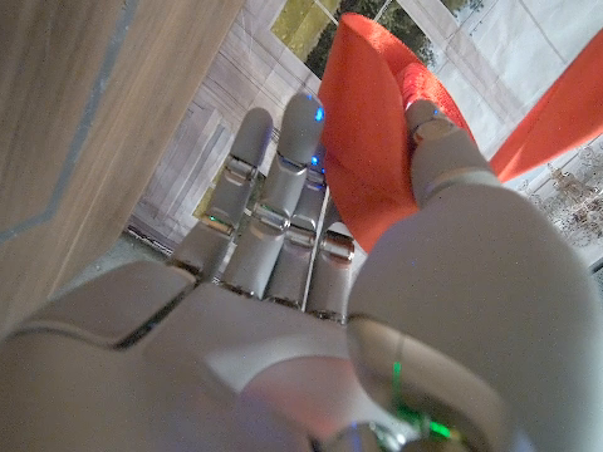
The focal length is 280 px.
distance camera point <339, 158>
[metres]
Answer: 0.113
Judging from the image, how far is point <299, 59> from point <426, 180> (metres)?
Answer: 0.471
Need to know the nearer one: point <305, 215> or point <426, 180>.
Answer: point <426, 180>
